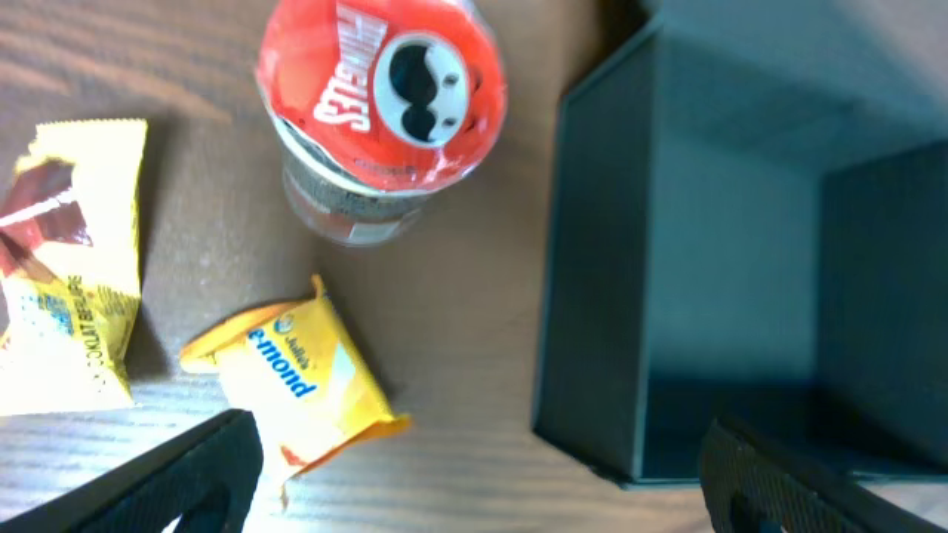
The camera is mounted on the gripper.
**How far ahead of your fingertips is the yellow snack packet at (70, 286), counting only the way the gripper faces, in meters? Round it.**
Around 0.08 m to go.

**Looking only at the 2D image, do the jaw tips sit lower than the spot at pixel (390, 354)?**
Yes.

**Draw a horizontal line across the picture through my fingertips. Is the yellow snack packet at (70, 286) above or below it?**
In the picture, the yellow snack packet at (70, 286) is above the fingertips.

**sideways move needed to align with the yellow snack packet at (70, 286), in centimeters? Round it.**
15 cm to the left or so.

